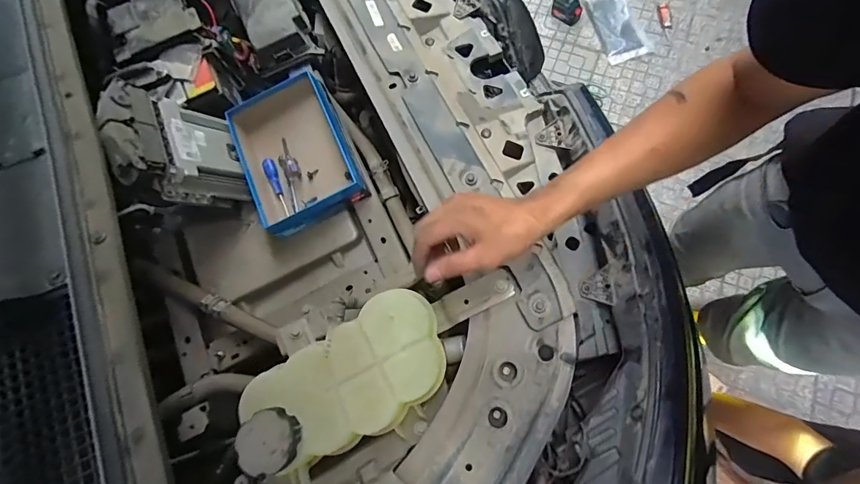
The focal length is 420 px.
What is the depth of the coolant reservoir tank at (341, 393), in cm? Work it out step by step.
Edge pixels: (239, 460), (437, 325)
Actual span ≈ 28.8 cm
Span in pixels = √((437 − 239)² + (460 − 325)²) = 240 px
Depth = focal length × actual span ÷ span in pixels = 420 × 28.8 ÷ 240 = 50.4 cm
